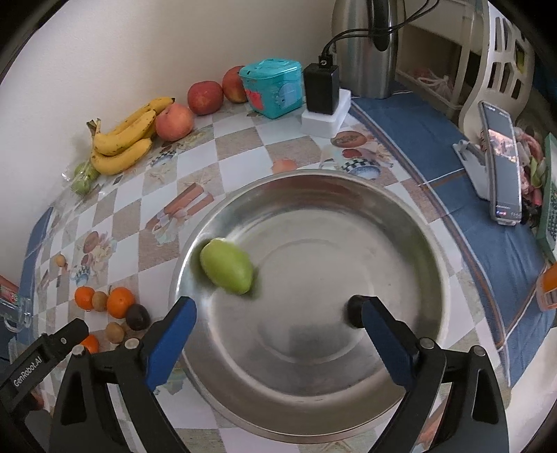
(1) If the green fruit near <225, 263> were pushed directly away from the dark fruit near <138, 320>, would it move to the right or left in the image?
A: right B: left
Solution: A
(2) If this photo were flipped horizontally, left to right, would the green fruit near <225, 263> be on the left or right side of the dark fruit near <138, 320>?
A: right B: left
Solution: B
